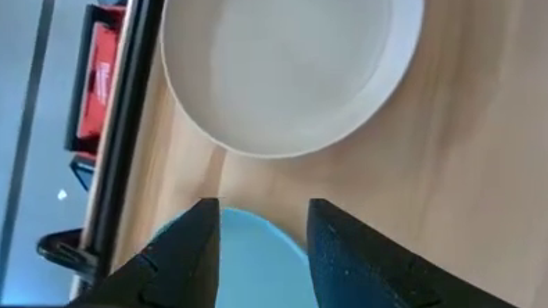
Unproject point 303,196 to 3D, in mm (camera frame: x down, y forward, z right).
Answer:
(31, 339, 20)

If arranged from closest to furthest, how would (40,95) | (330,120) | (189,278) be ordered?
(189,278)
(330,120)
(40,95)

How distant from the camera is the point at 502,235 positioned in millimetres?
286

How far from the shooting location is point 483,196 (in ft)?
0.954

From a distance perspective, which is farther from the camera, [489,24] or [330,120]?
[330,120]

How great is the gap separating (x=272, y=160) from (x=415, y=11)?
0.144m

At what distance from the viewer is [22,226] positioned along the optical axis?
172.9 centimetres

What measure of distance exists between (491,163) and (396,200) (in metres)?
0.062

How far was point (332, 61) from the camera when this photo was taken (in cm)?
33.1

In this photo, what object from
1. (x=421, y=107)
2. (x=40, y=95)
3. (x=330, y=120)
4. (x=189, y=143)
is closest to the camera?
(x=421, y=107)

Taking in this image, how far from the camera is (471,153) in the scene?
0.294 metres

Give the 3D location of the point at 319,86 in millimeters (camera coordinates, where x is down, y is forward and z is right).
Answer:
(-50, 334, 32)

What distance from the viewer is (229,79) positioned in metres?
0.366

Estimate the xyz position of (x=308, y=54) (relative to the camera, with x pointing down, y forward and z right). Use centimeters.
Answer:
(-7.4, 33.8, 2.5)

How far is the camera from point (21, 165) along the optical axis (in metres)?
1.739

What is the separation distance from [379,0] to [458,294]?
0.285 m

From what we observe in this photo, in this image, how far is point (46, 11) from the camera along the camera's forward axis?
168.9 centimetres

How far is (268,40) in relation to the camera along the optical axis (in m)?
0.352

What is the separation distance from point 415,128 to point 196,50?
182 mm

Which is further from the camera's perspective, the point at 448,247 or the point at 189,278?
the point at 448,247

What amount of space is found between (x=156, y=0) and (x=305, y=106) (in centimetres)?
16.7

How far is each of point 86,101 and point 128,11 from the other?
66.2 centimetres

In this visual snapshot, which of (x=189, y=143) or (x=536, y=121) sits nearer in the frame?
(x=536, y=121)
